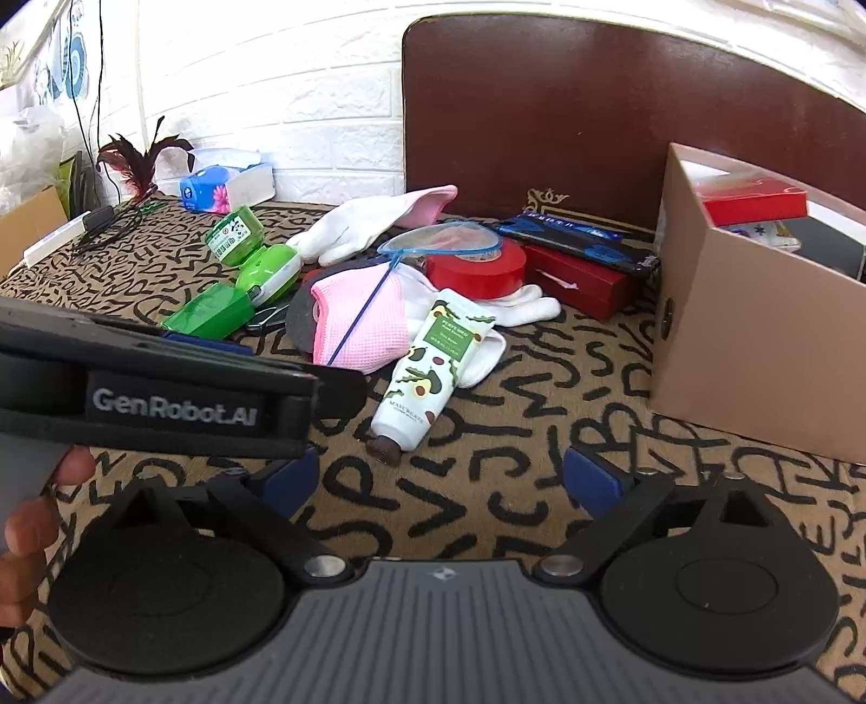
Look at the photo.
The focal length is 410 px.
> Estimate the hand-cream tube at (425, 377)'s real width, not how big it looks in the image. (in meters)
0.033m
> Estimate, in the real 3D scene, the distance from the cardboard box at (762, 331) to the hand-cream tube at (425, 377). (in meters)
0.178m
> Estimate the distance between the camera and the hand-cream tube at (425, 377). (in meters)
0.211m
